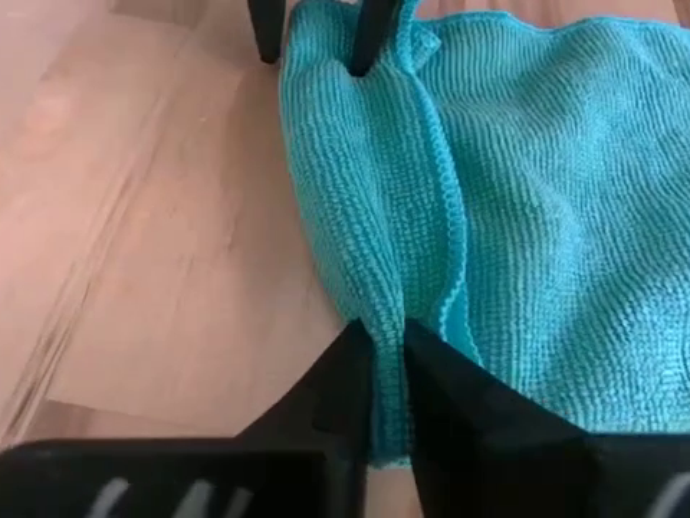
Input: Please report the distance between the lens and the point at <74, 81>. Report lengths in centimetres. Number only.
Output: 13.7
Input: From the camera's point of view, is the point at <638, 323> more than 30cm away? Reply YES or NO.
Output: NO
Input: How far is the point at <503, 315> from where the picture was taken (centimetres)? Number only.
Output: 11.1
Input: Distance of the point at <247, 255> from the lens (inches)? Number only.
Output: 4.6
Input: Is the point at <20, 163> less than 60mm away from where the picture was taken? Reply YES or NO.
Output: NO
